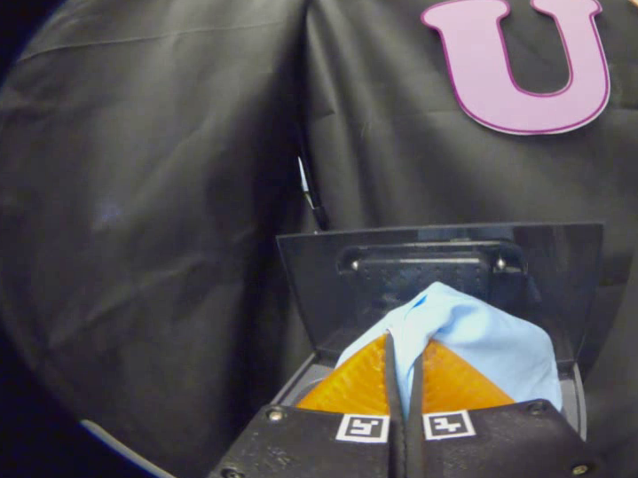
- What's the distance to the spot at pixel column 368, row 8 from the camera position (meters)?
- About 0.392 m
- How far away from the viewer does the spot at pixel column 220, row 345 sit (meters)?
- About 0.372 m
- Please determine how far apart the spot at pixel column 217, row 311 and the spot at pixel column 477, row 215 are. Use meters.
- About 0.451 m
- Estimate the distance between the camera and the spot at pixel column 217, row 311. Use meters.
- About 0.379 m
